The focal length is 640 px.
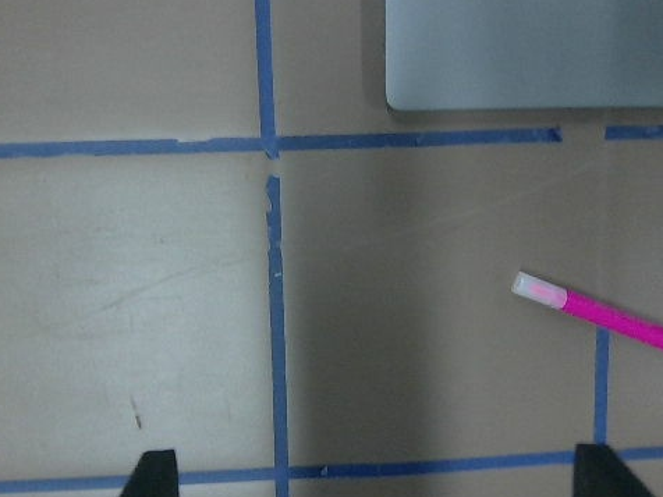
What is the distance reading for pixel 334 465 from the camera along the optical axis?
481 mm

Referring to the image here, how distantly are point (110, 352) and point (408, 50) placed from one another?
30.0 cm

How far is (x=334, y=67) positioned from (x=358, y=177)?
79 mm

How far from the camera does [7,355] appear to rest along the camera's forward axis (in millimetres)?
456

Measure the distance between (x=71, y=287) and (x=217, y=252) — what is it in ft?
0.35

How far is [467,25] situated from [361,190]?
13.6 cm

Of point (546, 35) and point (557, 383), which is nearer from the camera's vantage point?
point (546, 35)

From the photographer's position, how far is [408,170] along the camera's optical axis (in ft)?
1.51

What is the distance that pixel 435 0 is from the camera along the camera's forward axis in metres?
0.44

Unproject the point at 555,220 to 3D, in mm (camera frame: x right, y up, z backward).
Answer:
(163, 20, -471)

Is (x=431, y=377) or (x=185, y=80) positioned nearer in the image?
(x=185, y=80)

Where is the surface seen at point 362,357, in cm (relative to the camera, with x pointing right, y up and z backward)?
(2.3, -7.9, -47.4)

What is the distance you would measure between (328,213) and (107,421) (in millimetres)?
217

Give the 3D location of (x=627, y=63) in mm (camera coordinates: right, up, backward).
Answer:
(210, 132, -455)

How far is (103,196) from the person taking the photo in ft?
1.47

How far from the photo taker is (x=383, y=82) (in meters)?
0.45

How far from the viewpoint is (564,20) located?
0.45m

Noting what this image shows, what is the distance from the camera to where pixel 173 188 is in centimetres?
45.1

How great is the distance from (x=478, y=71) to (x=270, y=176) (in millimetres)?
163

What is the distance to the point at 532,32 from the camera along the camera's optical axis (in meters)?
0.45
